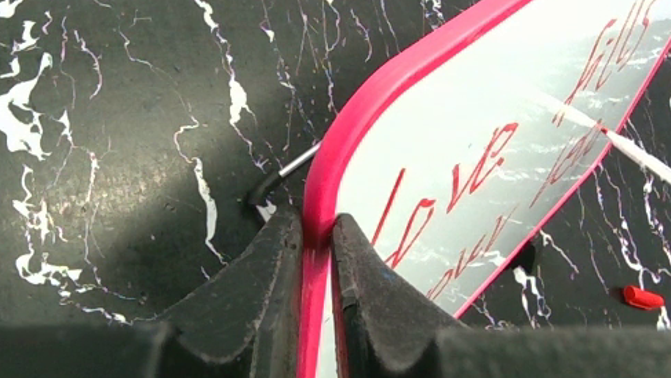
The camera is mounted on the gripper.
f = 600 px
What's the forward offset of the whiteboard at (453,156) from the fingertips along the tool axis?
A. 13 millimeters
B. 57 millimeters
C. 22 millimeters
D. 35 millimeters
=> D
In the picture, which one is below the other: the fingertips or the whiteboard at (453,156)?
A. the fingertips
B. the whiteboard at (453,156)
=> A
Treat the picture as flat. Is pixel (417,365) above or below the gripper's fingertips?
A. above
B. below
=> B
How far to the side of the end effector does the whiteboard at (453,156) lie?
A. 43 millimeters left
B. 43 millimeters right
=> B
